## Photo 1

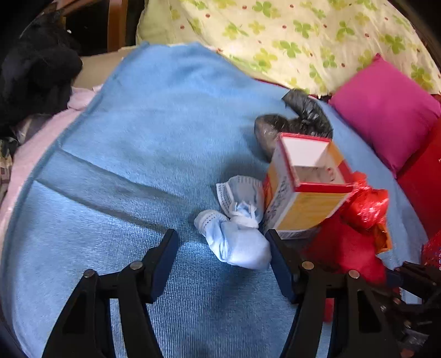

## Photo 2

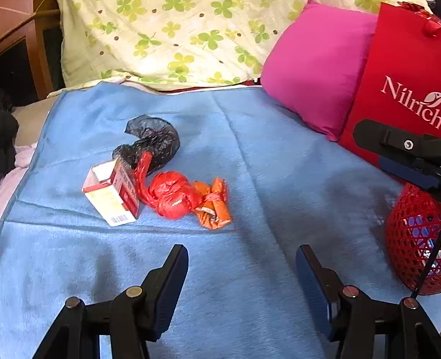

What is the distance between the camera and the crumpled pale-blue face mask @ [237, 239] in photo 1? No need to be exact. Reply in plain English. The photo places the crumpled pale-blue face mask @ [237, 239] in photo 1 at a depth of 0.10 m.
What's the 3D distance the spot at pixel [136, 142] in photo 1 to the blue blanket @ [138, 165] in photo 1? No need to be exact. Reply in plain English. The 3D distance between the spot at pixel [136, 142] in photo 1 and the blue blanket @ [138, 165] in photo 1 comes to 0.04 m.
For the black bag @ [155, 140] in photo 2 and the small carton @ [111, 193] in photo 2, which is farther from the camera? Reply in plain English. Ranking the black bag @ [155, 140] in photo 2 and the small carton @ [111, 193] in photo 2 by depth, the farther comes out as the black bag.
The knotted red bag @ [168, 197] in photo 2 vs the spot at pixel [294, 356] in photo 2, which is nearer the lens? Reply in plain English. From the camera's viewpoint, the closer of the knotted red bag @ [168, 197] in photo 2 and the spot at pixel [294, 356] in photo 2 is the spot at pixel [294, 356] in photo 2.
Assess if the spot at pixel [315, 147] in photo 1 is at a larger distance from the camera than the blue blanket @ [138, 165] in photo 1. No
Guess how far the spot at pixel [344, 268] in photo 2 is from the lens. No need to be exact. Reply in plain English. Looking through the camera, the spot at pixel [344, 268] in photo 2 is about 0.22 m away.
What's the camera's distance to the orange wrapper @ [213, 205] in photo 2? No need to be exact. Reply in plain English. The range from the camera to the orange wrapper @ [213, 205] in photo 2 is 0.28 m.
